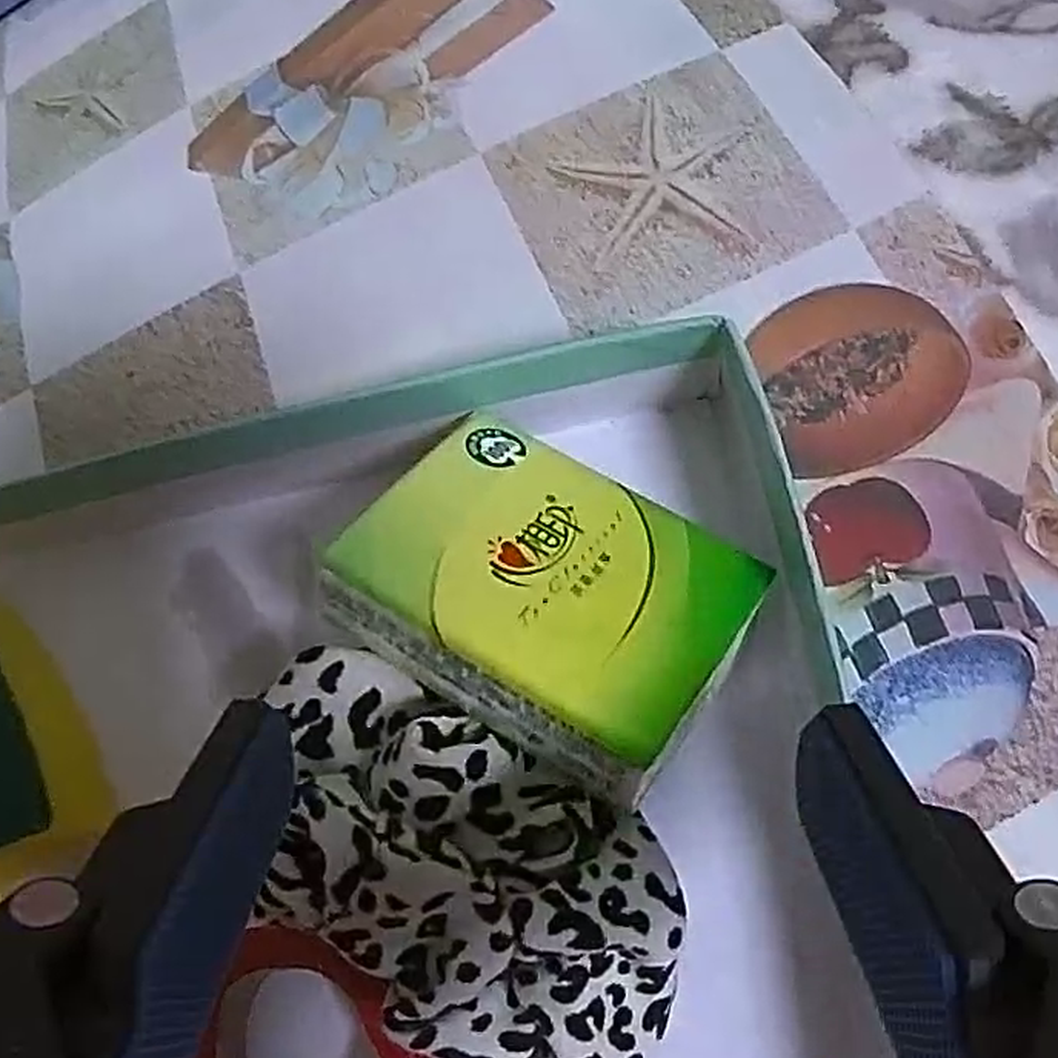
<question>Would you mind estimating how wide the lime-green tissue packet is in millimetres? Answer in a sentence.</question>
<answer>I'd say 61 mm.</answer>
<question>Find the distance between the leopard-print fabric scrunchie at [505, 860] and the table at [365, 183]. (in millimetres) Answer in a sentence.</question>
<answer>I'd say 160 mm.</answer>
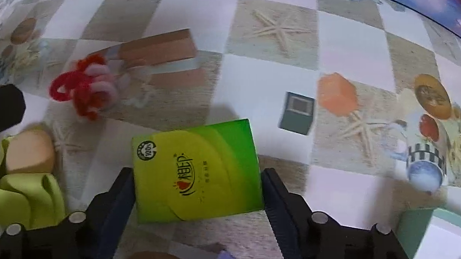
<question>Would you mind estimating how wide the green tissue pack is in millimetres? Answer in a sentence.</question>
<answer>I'd say 60 mm.</answer>
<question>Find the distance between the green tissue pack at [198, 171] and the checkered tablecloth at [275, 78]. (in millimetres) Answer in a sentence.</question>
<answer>I'd say 79 mm.</answer>
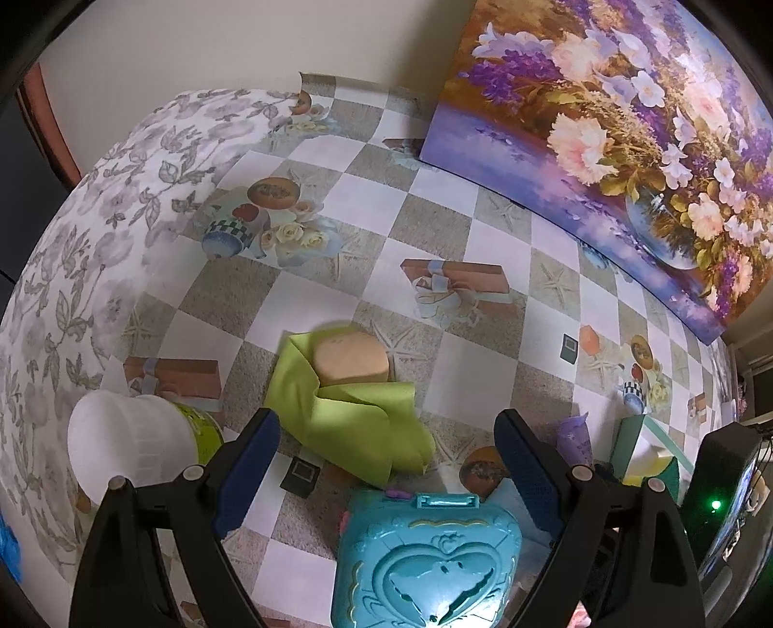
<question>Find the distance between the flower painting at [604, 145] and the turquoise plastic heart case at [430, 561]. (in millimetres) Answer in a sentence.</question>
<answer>I'd say 357 mm.</answer>
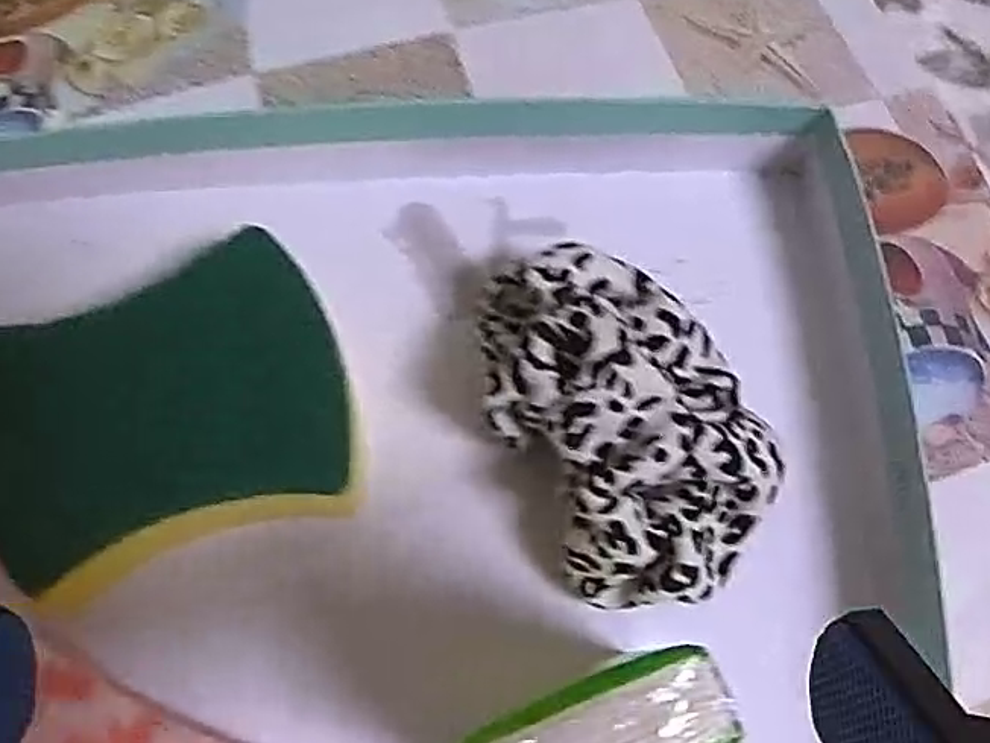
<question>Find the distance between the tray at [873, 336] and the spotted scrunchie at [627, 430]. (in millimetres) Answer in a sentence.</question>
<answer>I'd say 76 mm.</answer>
